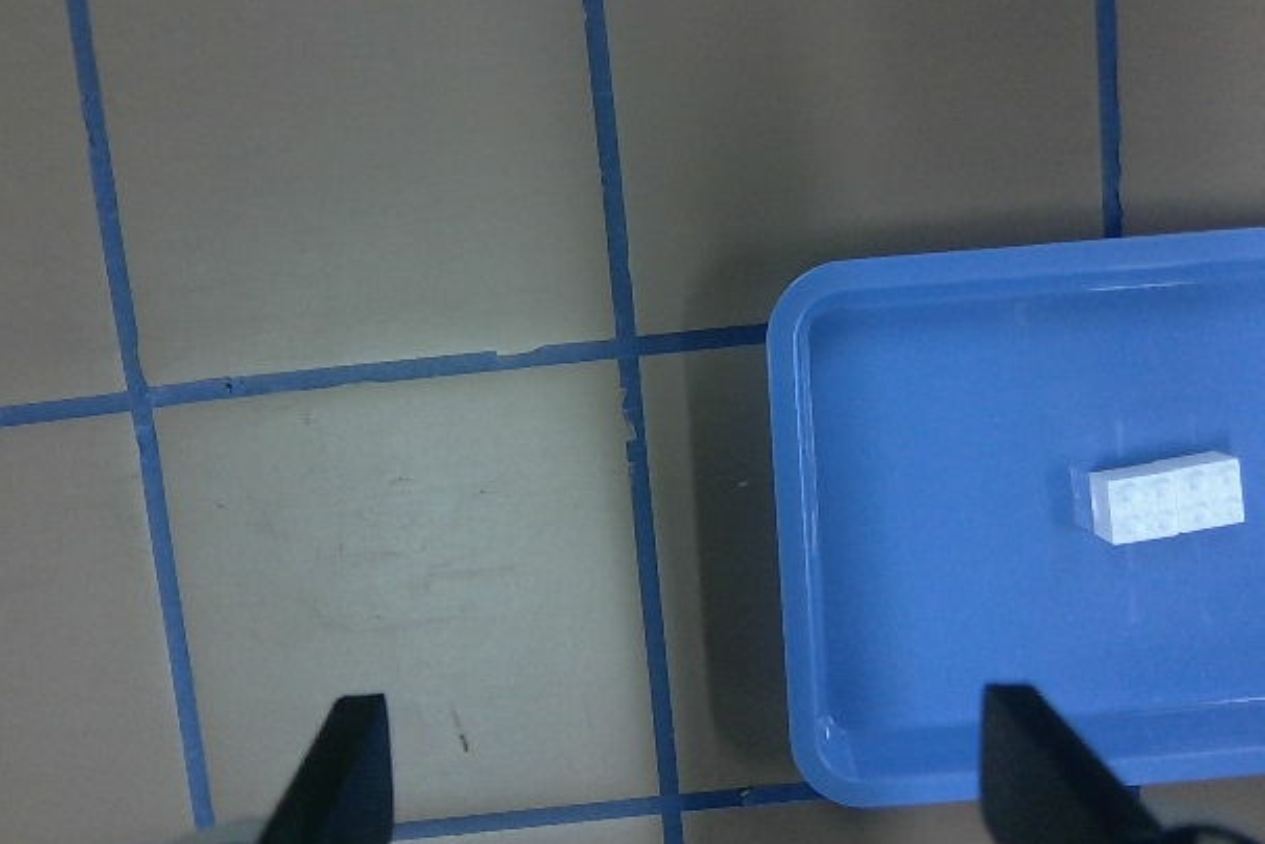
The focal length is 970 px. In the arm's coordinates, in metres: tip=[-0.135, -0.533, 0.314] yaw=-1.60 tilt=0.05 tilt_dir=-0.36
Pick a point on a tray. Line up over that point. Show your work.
Tray: pixel (952, 389)
Spot straight below the gripper: (623, 435)
Gap right in the image: about 0.162 m
Gap up in the image: about 0.021 m
Image right, in the arm's axes = (cos(yaw), sin(yaw)) = (cos(-1.60), sin(-1.60)) = (-0.029, -1.000)
Image up, in the arm's axes = (-sin(yaw), cos(yaw)) = (1.000, -0.029)
Move = gap right * image right + gap up * image up = 0.162 * (-0.029, -1.000) + 0.021 * (1.000, -0.029) = (0.016, -0.163) m
Target = tip + move = (-0.135, -0.533) + (0.016, -0.163) = (-0.119, -0.696) m
Distance to move = sqrt(0.016^2 + (-0.163)^2) = 0.164 m
Lined up to begin with (within 0.02 m)? 0.164 >= 0.02, so no
